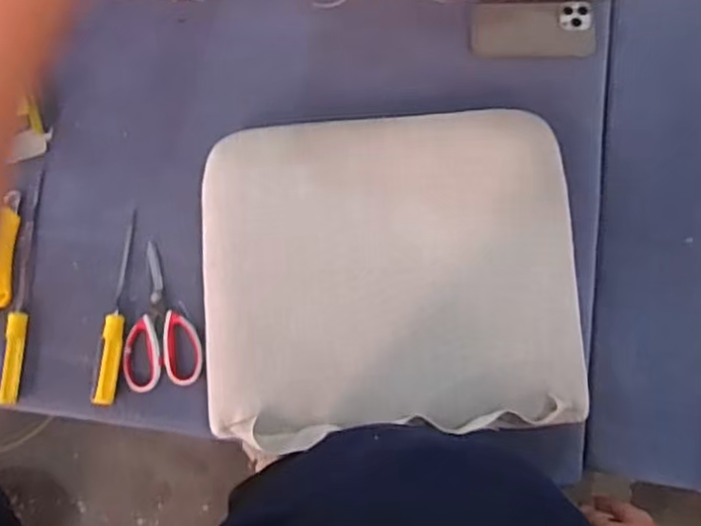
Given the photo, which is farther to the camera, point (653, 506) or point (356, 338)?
point (653, 506)

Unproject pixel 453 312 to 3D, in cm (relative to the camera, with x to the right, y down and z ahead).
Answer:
(12.1, 5.9, 80.1)

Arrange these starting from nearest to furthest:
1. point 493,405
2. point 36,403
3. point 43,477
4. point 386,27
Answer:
point 493,405
point 36,403
point 386,27
point 43,477

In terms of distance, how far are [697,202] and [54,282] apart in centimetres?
88.1

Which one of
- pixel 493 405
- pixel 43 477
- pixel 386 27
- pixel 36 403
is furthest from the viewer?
pixel 43 477

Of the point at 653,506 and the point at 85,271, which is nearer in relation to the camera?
the point at 85,271

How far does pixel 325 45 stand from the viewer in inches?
38.41

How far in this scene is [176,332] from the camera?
2.905ft

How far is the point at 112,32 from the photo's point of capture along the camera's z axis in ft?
3.085

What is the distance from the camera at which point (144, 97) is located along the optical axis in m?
0.936

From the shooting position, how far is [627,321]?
880 mm

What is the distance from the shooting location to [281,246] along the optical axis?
81.2cm

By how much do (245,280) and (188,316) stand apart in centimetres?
12.9

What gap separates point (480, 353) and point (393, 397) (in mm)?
116

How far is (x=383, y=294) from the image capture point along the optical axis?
2.659ft

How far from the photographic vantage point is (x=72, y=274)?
906 mm

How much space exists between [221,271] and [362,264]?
0.571ft

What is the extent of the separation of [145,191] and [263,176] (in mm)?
210

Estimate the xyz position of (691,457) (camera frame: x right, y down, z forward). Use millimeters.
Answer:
(419, 239, 843)

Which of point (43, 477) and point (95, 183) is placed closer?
point (95, 183)

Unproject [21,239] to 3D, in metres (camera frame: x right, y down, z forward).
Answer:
(-0.456, -0.032, 0.913)

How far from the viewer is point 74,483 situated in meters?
1.655

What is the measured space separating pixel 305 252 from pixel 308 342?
109 millimetres
